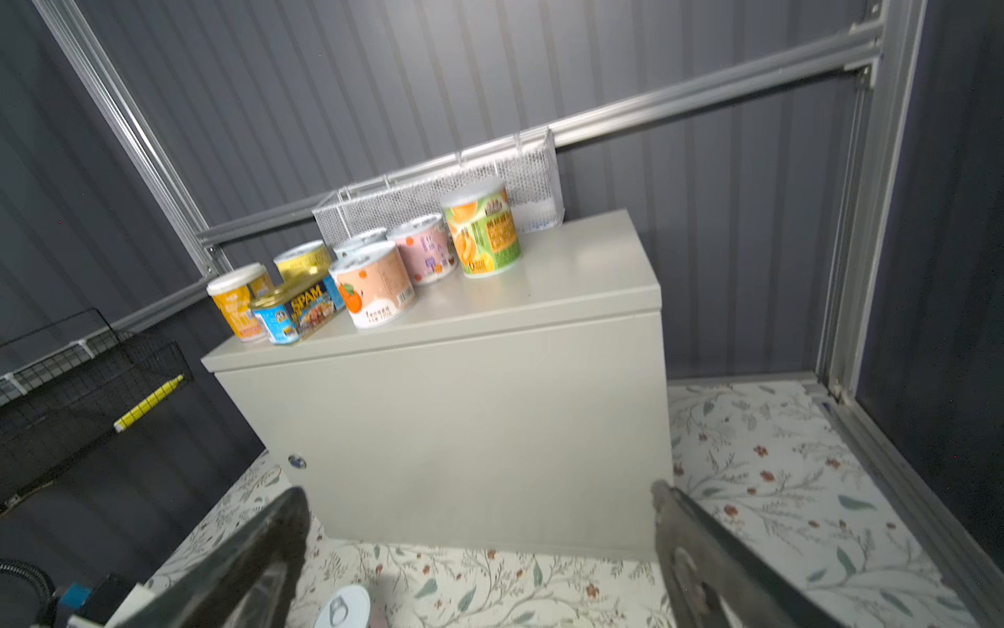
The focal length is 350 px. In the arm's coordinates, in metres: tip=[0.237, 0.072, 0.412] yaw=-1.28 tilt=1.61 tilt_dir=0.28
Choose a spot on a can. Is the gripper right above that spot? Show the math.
Can: at (371, 276)
Spot straight below the gripper: below the picture
Error right in the picture ≈ -0.112 m
Error up in the picture ≈ 0.267 m
Picture right, in the arm's axes = (cos(yaw), sin(yaw)) = (cos(-1.28), sin(-1.28)) = (0.287, -0.958)
Picture up, in the arm's axes = (-sin(yaw), cos(yaw)) = (0.958, 0.287)
Move = error right × picture right + error up × picture up = -0.112 × (0.287, -0.958) + 0.267 × (0.958, 0.287) = (0.224, 0.184) m
Goal = tip + move = (0.237, 0.072) + (0.224, 0.184) = (0.461, 0.256) m
Distance to move = √(0.224² + 0.184²) = 0.290 m
Lined up (within 0.02 m)? 0.290 ≥ 0.02, so no
